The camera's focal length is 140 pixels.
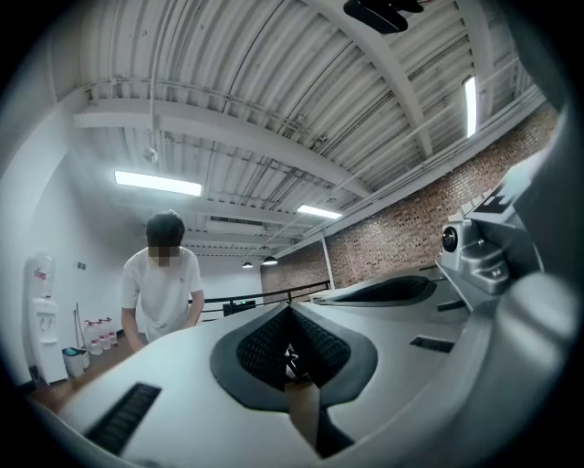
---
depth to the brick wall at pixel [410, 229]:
249 centimetres.
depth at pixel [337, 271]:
403 centimetres.
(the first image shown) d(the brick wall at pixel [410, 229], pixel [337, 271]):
234 centimetres.
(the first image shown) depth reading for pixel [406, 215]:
258 centimetres.
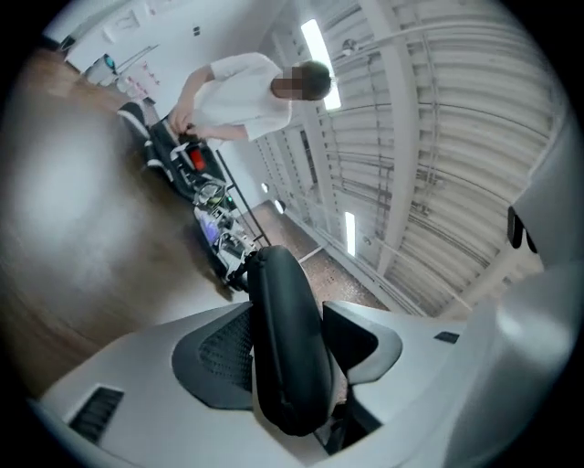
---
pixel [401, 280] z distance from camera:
262 centimetres.
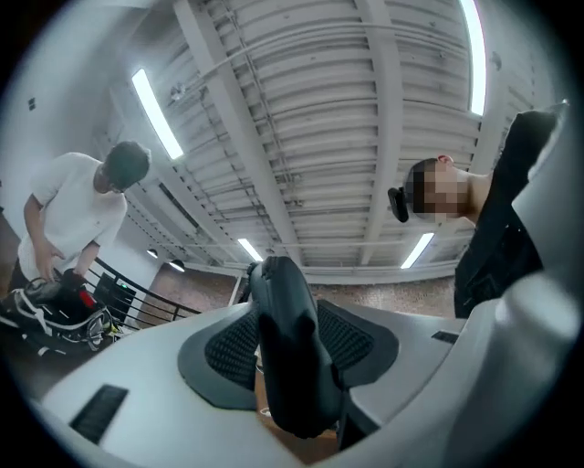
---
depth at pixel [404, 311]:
244 centimetres.
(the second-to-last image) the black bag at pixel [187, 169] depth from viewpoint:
40 centimetres.
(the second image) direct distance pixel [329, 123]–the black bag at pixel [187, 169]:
283 centimetres.
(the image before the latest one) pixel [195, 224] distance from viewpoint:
48 centimetres.
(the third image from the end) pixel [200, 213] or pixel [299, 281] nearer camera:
Pixel [200, 213].
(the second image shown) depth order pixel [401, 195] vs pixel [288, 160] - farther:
Pixel [288, 160].
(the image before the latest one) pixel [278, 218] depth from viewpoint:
622 centimetres.
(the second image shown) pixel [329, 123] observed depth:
222 centimetres.
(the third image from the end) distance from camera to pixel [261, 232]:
414 centimetres.
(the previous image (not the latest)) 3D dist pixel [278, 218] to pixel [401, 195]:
511 centimetres.
